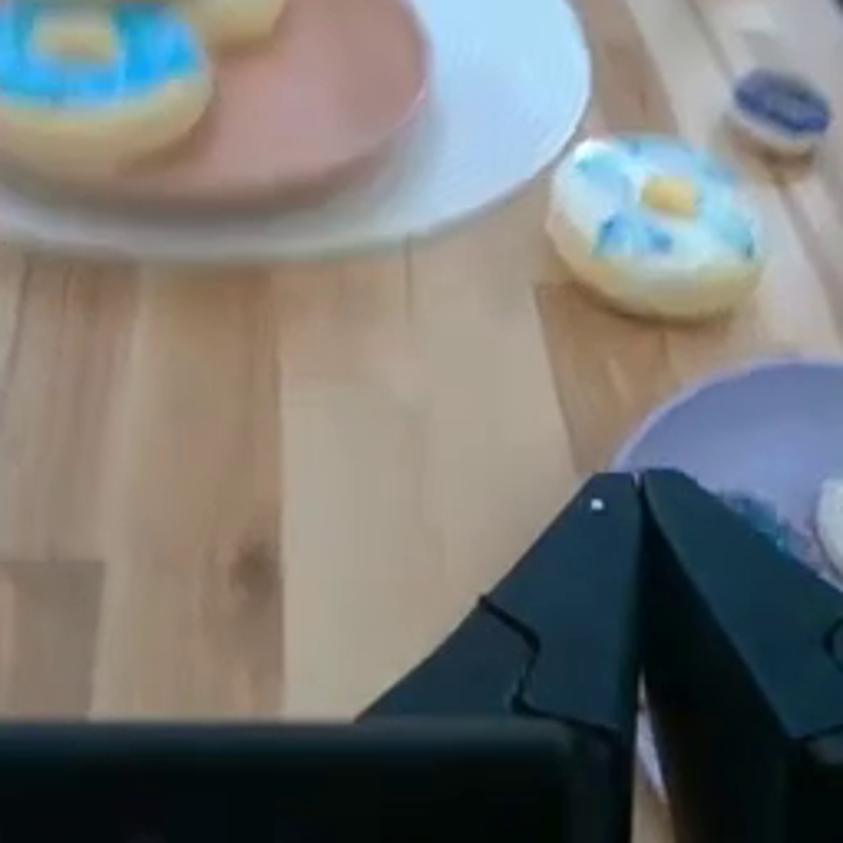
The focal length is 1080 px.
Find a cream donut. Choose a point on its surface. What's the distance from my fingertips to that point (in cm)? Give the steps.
Where the fingertips would meet: at (645, 525), depth ~ 11.0 cm
Cream donut: at (652, 226), depth ~ 37.4 cm
Forward = object depth - fingertip depth = 37.4 - 11.0 = 26.4 cm
Right of the fingertips ~ 2.7 cm
Down from the fingertips ~ -5.8 cm
Distance = sqrt(forward**2 + right**2 + down**2) = sqrt(26.4**2 + 2.7**2 + (-5.8)**2) = 27.2 cm
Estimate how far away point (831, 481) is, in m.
0.332
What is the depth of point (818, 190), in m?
0.480
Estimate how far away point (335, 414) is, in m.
0.319
